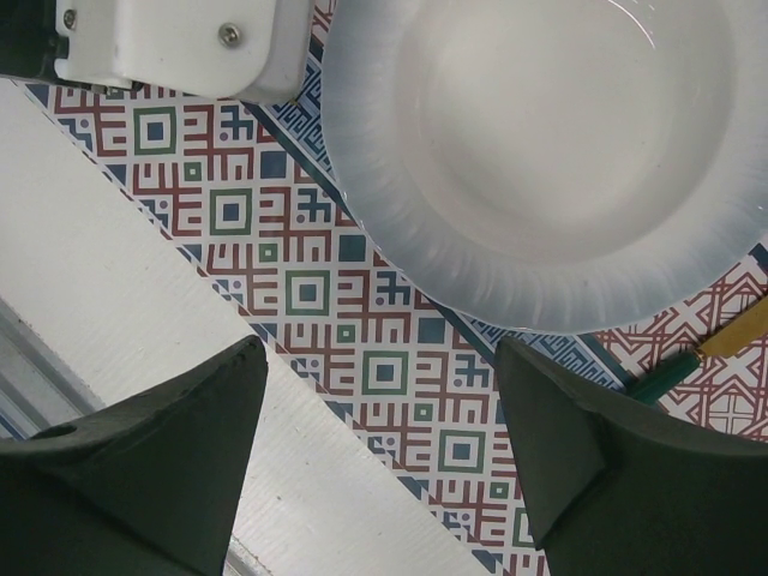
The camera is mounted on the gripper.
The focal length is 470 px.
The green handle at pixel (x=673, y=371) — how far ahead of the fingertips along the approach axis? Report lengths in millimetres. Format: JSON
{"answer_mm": 38}
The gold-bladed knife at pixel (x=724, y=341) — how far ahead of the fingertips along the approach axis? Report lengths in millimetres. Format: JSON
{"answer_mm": 49}
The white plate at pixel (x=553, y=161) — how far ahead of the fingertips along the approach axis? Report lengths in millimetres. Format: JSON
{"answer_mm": 115}
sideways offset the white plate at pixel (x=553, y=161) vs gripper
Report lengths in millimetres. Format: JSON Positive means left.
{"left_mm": -84}
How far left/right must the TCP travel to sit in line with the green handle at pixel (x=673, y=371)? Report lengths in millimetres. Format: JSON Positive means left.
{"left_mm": -149}
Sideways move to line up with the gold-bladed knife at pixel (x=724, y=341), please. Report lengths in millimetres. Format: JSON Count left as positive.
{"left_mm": -174}
